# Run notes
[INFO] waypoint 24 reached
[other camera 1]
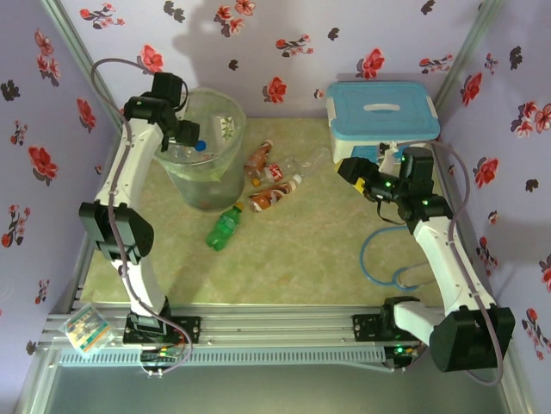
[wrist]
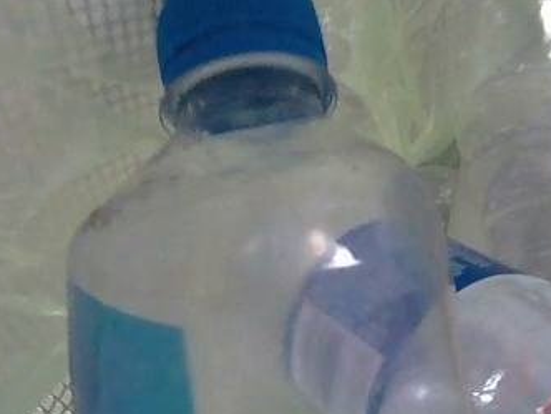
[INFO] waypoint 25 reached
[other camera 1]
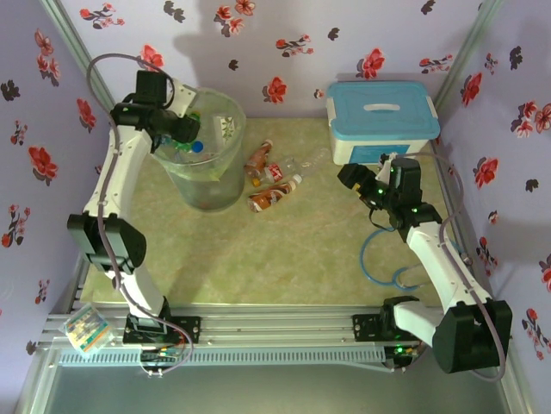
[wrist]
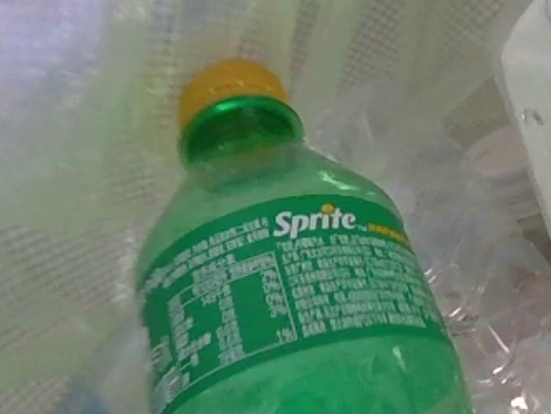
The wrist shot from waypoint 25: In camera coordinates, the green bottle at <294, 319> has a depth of 108 mm.
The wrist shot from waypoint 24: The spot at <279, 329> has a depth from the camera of 80 mm.
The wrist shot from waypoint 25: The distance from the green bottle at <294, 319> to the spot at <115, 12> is 80 mm.
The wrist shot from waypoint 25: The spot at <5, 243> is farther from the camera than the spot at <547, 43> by 23 mm.
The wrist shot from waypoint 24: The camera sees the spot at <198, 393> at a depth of 79 mm.
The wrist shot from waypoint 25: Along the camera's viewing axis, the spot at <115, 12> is 144 mm out.
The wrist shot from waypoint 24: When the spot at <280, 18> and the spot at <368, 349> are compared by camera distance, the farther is the spot at <280, 18>.
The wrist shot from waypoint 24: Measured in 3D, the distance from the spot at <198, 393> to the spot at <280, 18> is 59 mm.
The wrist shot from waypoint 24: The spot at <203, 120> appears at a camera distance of 100 mm.
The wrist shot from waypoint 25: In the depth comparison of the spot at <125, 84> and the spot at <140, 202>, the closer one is the spot at <125, 84>.
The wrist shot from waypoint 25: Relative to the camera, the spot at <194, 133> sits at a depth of 156 mm.
